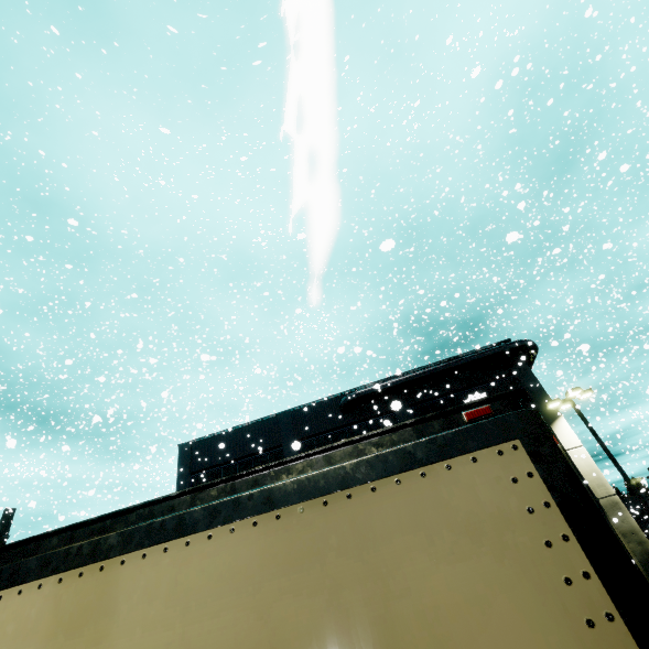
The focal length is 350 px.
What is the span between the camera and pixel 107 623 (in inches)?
63.6

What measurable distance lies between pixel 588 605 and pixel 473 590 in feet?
1.24

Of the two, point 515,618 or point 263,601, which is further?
point 263,601

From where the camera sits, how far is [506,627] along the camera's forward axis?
1280 millimetres

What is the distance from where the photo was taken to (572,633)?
4.04 feet

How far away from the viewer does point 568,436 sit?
20.0 meters

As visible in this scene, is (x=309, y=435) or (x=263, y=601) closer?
(x=263, y=601)

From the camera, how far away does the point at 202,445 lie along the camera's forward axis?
25.9 metres

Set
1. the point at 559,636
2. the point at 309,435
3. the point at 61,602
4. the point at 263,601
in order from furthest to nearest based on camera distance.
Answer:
the point at 309,435 > the point at 61,602 > the point at 263,601 > the point at 559,636

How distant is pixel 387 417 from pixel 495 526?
2310cm

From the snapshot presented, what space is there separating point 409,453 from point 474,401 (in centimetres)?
41

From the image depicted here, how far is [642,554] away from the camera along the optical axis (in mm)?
16463

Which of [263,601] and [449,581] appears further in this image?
[263,601]

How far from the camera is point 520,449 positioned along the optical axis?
1.60 m

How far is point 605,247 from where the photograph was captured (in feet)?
28.2

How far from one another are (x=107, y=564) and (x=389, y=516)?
146 cm

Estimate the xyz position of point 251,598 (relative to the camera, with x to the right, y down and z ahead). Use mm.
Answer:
(-319, 1210, 1528)

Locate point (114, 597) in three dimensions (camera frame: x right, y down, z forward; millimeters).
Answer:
(-1013, 1328, 1672)

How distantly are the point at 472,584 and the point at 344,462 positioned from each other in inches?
27.1

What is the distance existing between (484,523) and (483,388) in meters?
24.0

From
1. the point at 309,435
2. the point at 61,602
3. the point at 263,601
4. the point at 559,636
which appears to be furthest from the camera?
the point at 309,435

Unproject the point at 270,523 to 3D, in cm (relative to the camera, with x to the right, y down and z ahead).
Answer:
(-26, 97, 169)

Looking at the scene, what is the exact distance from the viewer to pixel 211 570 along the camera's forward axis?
163cm
